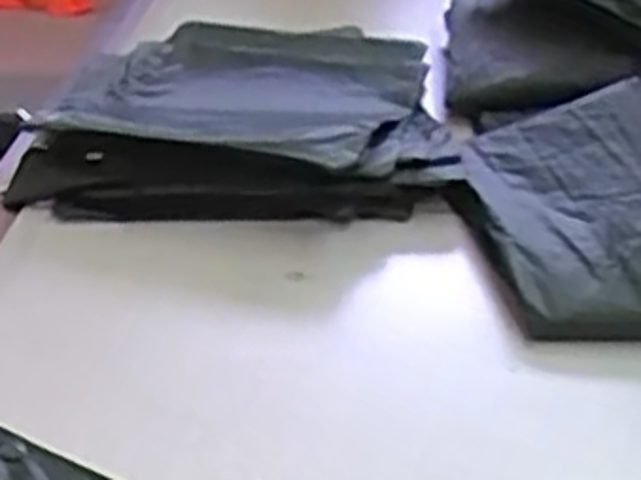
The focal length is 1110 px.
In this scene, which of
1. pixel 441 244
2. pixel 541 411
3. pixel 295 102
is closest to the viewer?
pixel 541 411

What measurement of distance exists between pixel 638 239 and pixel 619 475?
22.3 centimetres

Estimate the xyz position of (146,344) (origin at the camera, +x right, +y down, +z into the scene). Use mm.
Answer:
(-124, 75, 783)

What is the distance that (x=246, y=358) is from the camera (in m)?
0.771

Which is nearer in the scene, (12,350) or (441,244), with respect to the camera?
(12,350)

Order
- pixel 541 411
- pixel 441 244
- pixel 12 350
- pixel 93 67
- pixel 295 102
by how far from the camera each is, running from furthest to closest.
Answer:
pixel 93 67 > pixel 295 102 > pixel 441 244 > pixel 12 350 > pixel 541 411

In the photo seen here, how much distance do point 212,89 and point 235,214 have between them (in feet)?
0.680

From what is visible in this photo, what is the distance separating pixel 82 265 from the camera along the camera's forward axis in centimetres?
86.4

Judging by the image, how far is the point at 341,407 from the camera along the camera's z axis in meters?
0.716

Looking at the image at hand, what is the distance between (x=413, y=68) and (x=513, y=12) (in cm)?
15.7

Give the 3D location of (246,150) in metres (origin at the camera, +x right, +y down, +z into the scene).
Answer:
(-0.060, -0.073, 0.901)

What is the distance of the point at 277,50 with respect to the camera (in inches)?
45.71

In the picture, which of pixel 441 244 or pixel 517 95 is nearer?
pixel 441 244

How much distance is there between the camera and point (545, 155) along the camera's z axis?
93.6 cm

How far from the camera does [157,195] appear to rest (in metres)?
0.902

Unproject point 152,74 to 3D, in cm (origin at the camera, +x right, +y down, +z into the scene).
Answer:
(-16.8, -16.5, 110.4)

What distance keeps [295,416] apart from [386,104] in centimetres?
40.8

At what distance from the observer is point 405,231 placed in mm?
898

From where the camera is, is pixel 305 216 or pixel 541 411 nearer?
pixel 541 411

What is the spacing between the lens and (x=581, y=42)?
1099 mm

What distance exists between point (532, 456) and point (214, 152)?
374 mm

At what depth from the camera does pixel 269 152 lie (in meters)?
0.896

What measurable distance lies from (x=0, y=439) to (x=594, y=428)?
35.7 centimetres
